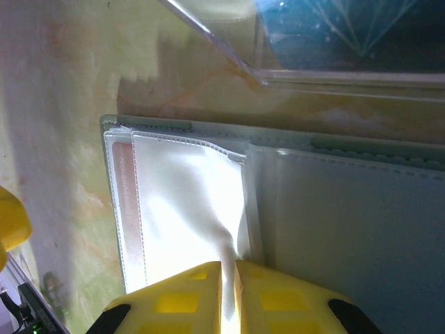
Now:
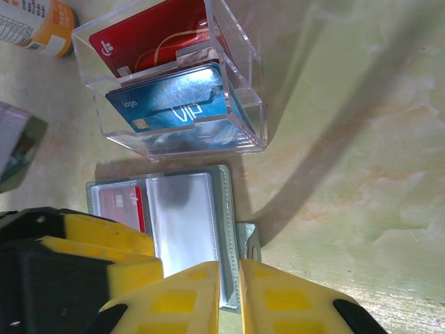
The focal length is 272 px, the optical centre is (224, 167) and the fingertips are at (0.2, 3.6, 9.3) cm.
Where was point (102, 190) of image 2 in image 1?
[119, 143]
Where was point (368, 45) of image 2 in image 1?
out of view
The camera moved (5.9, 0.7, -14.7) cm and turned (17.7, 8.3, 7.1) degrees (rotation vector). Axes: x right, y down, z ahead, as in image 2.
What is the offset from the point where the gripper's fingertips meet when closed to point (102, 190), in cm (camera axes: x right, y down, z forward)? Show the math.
Match in image 1: (119, 143)
Lens distortion: small
Corrected for the turn = (119, 143) rotated by (-17.7, -8.3, -7.1) degrees = (70, 247)
Parallax in y = 247 - 190 = 57 px
Pixels from centre = 247 - 167 = 80 px
Depth = (focal length * move down - pixels from centre * move ahead) / parallax = (272 * 0.7 - 80 * (-14.7)) / 57 = (190.4 - (-1176)) / 57 = 1366.4 / 57 = 24.0 cm
Right of the camera = (x - centre x) * depth / focal length = (102 - 224) * 24.0 / 272 = -10.8 cm
Down from the camera = (y - centre y) * depth / focal length = (190 - 167) * 24.0 / 272 = 2.0 cm
Offset = (right, down, depth) - fingertips = (-10.8, 2.0, 24.0) - (0.2, 3.6, 9.3) = (-11.0, -1.6, 14.7) cm
Between the fingers? no
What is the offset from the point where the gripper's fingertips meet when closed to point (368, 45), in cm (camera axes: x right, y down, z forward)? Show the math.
Match in image 1: out of view, so can't triangulate
Depth ≈ 14.4 cm
Right of the camera ≈ 7.8 cm
Down from the camera ≈ -6.5 cm
Offset = (right, down, depth) - fingertips = (7.8, -6.5, 14.4) - (0.2, 3.6, 9.3) = (7.6, -10.1, 5.1) cm
Between the fingers? no
